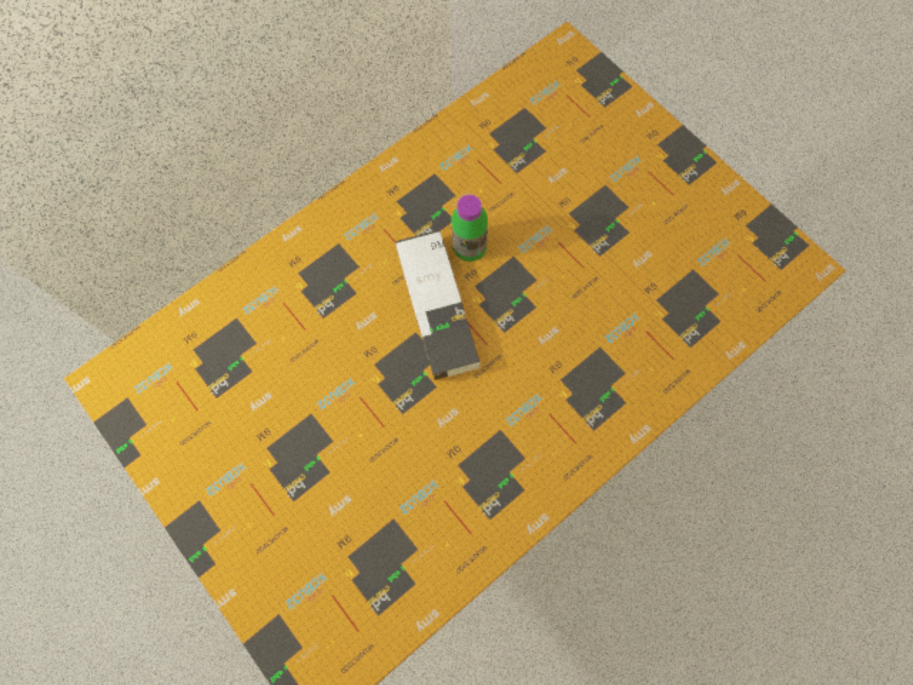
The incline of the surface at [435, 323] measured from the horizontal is 0 degrees.
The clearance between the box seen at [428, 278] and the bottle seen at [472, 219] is 0.013 m.
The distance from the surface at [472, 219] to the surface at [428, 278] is 0.107 m.
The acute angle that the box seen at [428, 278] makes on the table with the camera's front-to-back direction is 11 degrees.
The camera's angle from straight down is 19 degrees.
